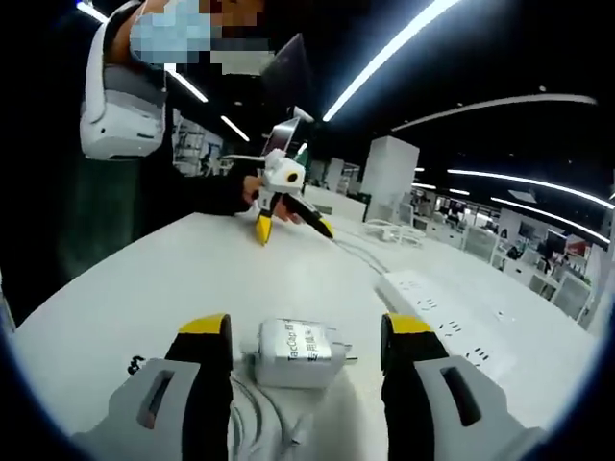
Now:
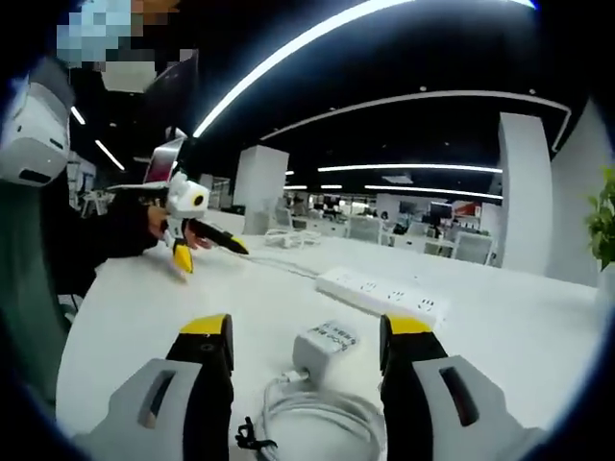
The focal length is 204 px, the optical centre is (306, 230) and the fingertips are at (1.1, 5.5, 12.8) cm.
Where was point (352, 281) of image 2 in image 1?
[413, 291]
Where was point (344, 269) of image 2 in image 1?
[416, 275]
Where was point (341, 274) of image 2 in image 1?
[408, 279]
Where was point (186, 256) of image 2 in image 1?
[266, 227]
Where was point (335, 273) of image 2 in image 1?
[403, 276]
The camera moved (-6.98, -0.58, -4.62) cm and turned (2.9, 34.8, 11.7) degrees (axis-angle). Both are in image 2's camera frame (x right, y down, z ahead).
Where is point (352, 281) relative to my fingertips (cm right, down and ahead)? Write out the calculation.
Same point in image 1: (413, 291)
Lens distortion: too large to triangulate
Depth ≈ 29.9 cm
Right of the camera ≈ 7.0 cm
Down from the camera ≈ 7.9 cm
Offset = (right, down, depth) − fingertips = (7.0, 7.9, 29.9) − (1.1, 5.5, 12.8) = (5.9, 2.4, 17.1) cm
Between the fingers? no
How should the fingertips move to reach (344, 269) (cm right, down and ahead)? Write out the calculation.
Same point in image 1: (416, 275)
Lens distortion: too large to triangulate
Depth ≈ 34.6 cm
Right of the camera ≈ 6.6 cm
Down from the camera ≈ 6.9 cm
Offset = (right, down, depth) − fingertips = (6.6, 6.9, 34.6) − (1.1, 5.5, 12.8) = (5.5, 1.4, 21.8) cm
Between the fingers? no
